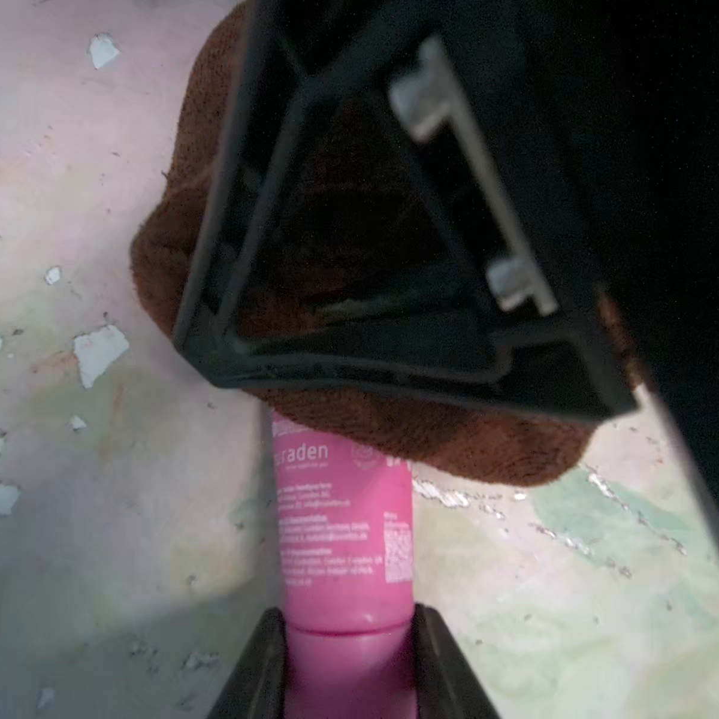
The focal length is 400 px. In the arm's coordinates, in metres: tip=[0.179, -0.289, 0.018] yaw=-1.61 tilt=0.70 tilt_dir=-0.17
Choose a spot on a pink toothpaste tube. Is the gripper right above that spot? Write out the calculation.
Pink toothpaste tube: at (344, 488)
Spot straight below the gripper: (350, 611)
Offset right in the picture ~ -0.003 m
Offset up in the picture ~ 0.026 m
Picture right, in the arm's axes = (cos(yaw), sin(yaw)) = (cos(-1.61), sin(-1.61)) = (-0.039, -0.999)
Picture up, in the arm's axes = (-sin(yaw), cos(yaw)) = (0.999, -0.039)
Move = offset right * picture right + offset up * picture up = -0.003 * (-0.039, -0.999) + 0.026 * (0.999, -0.039) = (0.026, 0.002) m
Target = tip + move = (0.179, -0.289) + (0.026, 0.002) = (0.205, -0.287) m
Length of the move = sqrt(0.026**2 + 0.002**2) = 0.026 m
Lined up (within 0.02 m)? 0.026 >= 0.02, so no
